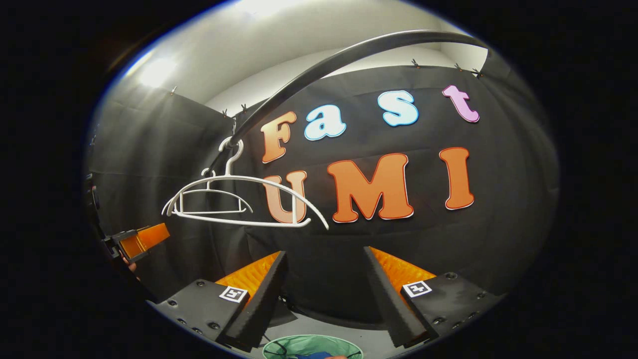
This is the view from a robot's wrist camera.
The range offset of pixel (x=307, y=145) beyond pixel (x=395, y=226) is 20.3cm.
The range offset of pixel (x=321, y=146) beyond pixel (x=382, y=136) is 10.9cm.
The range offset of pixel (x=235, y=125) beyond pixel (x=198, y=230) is 51.6cm.
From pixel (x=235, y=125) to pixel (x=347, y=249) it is 129.7cm.
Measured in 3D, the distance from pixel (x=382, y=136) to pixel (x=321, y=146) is 30.4cm.
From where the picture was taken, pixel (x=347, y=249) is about 67.5cm away.
